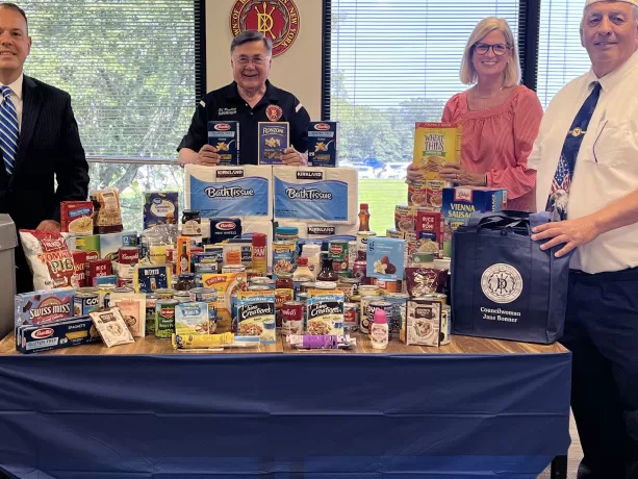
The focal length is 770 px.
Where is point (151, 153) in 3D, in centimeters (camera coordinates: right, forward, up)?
(-113, 513, 58)

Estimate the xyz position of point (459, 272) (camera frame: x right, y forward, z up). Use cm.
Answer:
(40, 223, -9)

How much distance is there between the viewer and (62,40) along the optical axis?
497cm

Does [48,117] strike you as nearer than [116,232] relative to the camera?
No

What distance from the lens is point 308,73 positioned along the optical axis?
485 cm

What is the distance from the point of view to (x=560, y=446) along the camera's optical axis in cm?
216

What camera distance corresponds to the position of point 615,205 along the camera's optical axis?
2.31 metres

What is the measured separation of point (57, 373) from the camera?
6.80ft

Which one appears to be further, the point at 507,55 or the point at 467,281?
the point at 507,55

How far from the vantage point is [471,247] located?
219 cm

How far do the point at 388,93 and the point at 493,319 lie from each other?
3221 millimetres

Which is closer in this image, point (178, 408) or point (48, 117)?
point (178, 408)

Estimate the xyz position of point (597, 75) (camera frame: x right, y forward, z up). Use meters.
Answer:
(0.91, 2.51, 0.53)

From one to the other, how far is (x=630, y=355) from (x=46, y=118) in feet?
7.87

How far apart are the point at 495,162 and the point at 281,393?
1.57 meters

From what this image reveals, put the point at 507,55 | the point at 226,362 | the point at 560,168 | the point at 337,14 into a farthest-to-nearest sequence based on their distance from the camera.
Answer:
the point at 337,14, the point at 507,55, the point at 560,168, the point at 226,362

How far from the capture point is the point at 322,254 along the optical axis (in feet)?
8.11

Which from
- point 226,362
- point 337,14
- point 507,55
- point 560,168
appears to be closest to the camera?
point 226,362

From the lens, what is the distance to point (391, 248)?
241 cm

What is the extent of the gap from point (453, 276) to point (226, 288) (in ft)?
2.17

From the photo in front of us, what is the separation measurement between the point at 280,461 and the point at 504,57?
6.25 ft

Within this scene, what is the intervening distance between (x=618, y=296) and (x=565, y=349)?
44 cm

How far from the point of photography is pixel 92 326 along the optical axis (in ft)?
7.19
